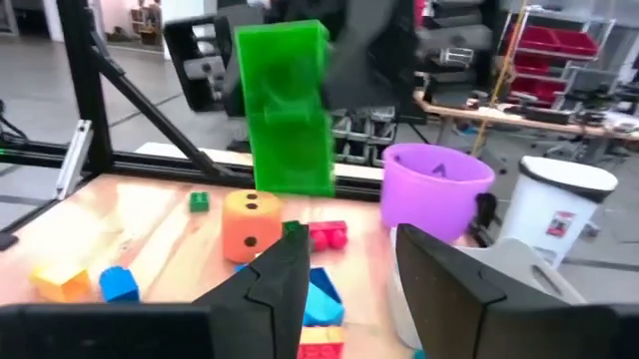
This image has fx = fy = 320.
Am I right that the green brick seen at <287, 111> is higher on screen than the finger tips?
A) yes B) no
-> A) yes
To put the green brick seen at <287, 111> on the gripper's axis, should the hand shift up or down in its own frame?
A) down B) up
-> B) up
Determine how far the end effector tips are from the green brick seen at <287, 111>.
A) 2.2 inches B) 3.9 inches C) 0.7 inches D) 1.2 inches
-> A) 2.2 inches
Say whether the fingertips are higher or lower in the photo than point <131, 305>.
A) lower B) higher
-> B) higher
